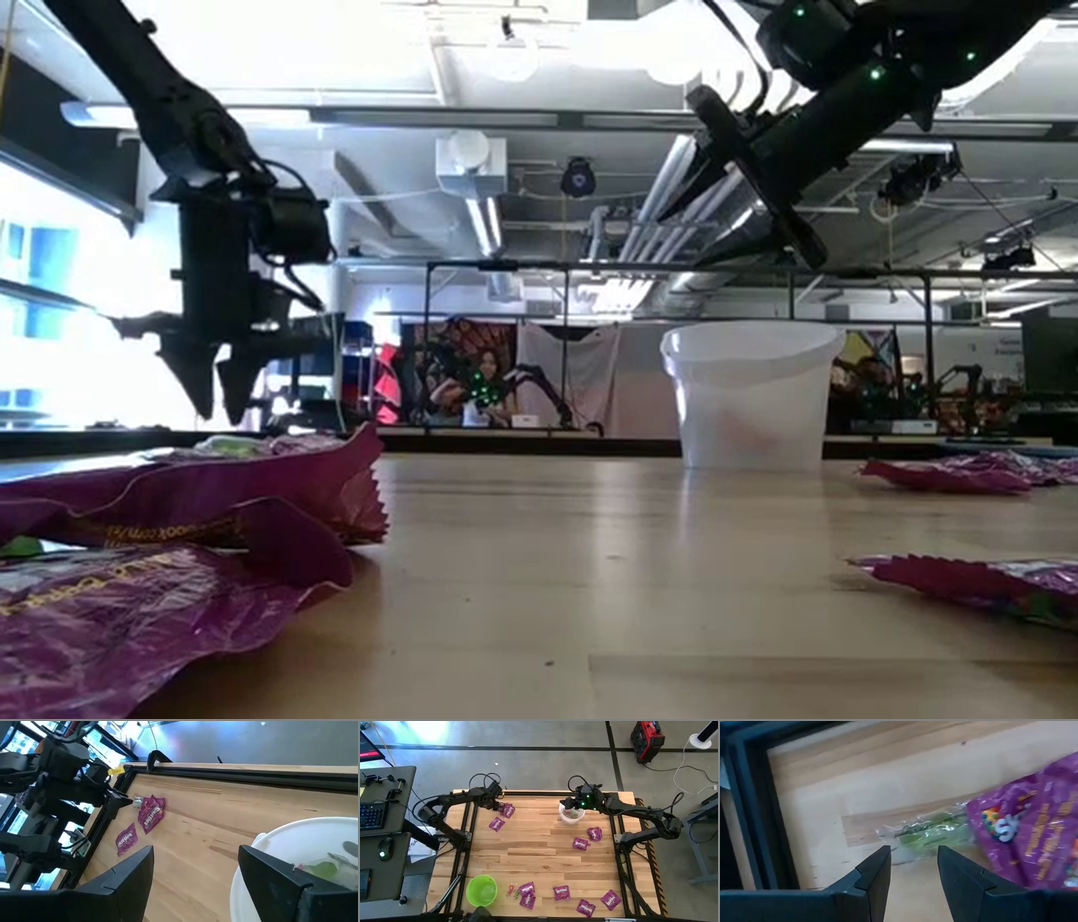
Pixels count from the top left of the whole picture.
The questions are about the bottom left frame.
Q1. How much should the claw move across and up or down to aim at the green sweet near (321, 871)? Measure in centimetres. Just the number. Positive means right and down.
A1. [14.2, 6.4]

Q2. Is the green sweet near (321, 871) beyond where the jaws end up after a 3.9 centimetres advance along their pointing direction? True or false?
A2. True

